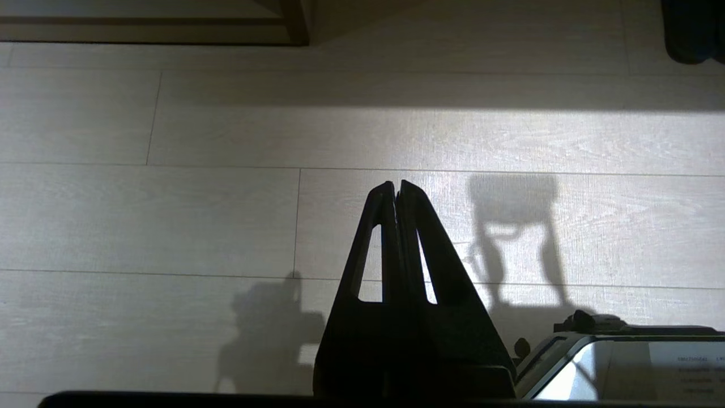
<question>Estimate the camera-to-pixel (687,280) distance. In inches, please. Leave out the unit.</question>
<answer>24</answer>
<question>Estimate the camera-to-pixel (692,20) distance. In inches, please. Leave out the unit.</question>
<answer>27</answer>
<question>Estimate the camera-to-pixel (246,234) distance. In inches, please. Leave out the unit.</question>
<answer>26</answer>
